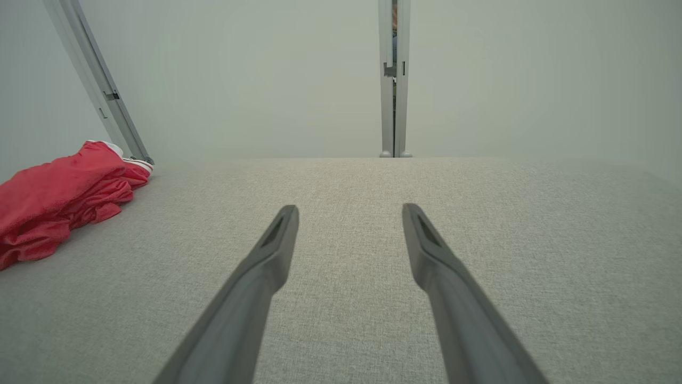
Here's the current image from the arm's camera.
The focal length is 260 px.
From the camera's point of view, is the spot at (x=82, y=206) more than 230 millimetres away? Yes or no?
yes
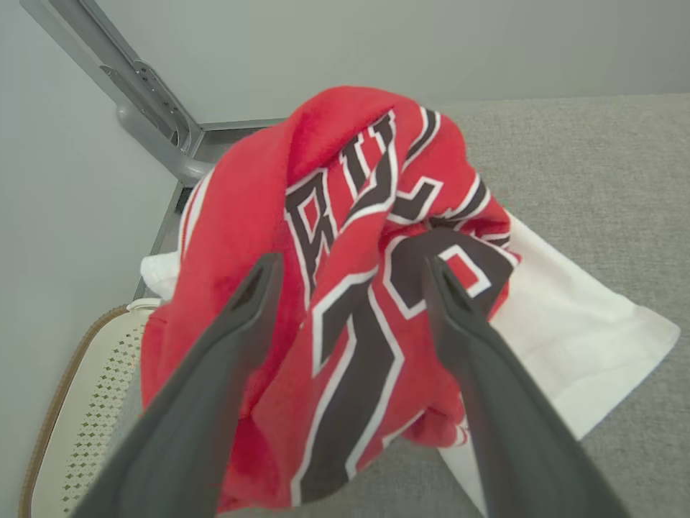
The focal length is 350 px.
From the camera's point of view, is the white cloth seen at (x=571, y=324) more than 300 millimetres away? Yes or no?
no
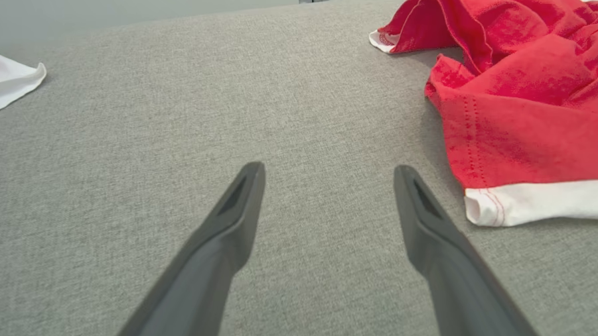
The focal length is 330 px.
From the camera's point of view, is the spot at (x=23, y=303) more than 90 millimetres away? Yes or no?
yes
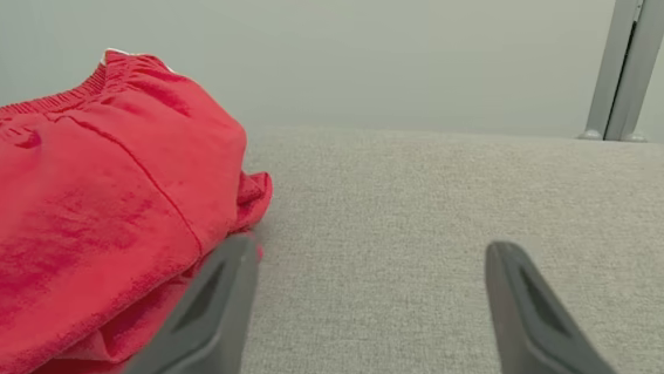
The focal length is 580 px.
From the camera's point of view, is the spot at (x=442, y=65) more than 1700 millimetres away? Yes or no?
no
